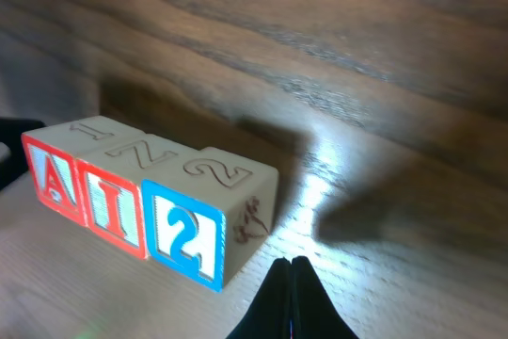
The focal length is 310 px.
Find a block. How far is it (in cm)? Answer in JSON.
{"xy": [56, 142], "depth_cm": 10.3}
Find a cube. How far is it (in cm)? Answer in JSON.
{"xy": [115, 166], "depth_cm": 9.3}
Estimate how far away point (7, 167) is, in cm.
12.1
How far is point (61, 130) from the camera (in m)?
0.111
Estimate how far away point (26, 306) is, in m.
0.276
